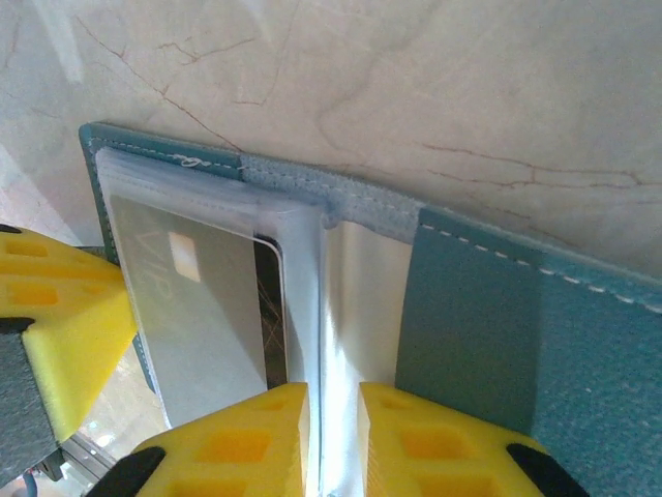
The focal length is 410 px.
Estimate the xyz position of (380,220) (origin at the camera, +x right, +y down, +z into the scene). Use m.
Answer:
(0.010, -0.005, 0.075)

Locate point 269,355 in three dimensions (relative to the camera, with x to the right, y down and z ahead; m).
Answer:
(-0.012, 0.023, 0.089)

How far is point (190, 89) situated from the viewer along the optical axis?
0.294ft

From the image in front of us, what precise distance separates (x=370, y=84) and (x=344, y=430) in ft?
0.267

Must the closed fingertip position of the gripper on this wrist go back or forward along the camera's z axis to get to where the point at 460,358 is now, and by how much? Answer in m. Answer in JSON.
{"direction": "back", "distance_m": 0.021}

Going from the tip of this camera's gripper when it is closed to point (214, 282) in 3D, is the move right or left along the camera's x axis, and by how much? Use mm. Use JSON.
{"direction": "left", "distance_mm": 26}

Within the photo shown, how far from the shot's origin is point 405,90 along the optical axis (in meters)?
0.066

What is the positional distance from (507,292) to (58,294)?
103 mm

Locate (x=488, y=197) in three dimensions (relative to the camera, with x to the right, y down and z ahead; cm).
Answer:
(2.7, -0.9, 6.7)

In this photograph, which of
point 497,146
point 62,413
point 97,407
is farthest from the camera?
point 97,407

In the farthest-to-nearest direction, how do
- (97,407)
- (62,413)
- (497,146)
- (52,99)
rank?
(97,407) > (52,99) > (62,413) > (497,146)

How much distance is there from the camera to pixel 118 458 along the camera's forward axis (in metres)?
0.234

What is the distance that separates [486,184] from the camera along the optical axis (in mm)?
66

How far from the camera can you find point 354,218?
0.077 metres

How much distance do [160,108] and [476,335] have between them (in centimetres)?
8.6

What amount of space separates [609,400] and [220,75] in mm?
90

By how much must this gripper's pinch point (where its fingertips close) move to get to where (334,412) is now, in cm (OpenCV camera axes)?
(0.1, 0.6, 0.8)

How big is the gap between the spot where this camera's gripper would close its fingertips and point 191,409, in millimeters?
50

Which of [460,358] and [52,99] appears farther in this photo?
[52,99]

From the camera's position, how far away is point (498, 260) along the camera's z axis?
0.207 ft

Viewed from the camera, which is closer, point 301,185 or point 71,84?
point 301,185

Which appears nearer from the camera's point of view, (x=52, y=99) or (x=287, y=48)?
(x=287, y=48)

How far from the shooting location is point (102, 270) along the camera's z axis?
0.391 feet

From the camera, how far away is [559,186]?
61mm

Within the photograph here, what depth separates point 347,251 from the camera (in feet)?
0.263

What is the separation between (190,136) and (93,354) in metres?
0.061

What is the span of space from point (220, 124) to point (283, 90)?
0.019 metres
